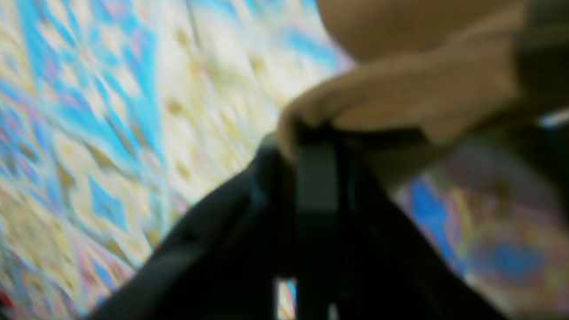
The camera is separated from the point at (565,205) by 0.134 m.
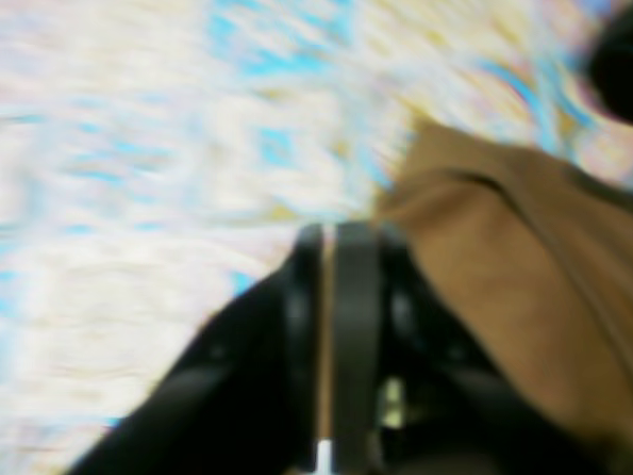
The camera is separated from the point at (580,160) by 0.269 m.
